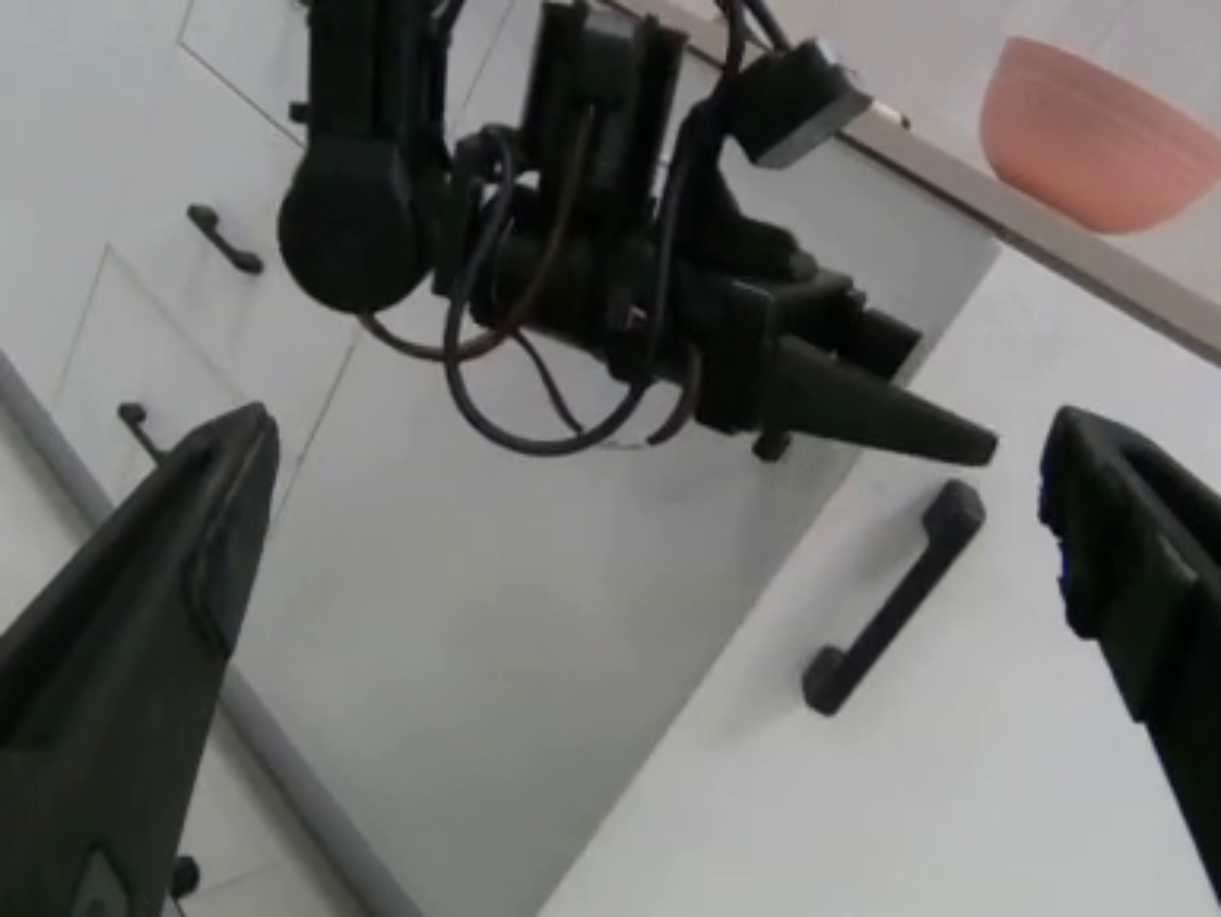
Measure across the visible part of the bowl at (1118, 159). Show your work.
Actual size ≈ 13.2 cm
Endpoints: (991, 89), (1194, 201)
Size in the image = √((1194 − 991)² + (201 − 89)²) = 232 px
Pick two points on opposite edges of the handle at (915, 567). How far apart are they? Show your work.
Actual size ≈ 16.0 cm
Endpoints: (809, 706), (976, 489)
Size in the image = √((976 − 809)² + (706 − 489)²) = 274 px
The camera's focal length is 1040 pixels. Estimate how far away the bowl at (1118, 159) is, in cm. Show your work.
Depth = focal length × actual size / size in the image = 1040 × 13.2 / 232 = 59.2 cm
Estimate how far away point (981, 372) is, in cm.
55.9
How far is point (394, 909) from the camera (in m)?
0.887
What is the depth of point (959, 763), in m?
0.575
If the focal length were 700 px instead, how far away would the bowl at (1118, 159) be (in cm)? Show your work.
Depth = focal length × actual size / size in the image = 700 × 13.2 / 232 = 39.8 cm
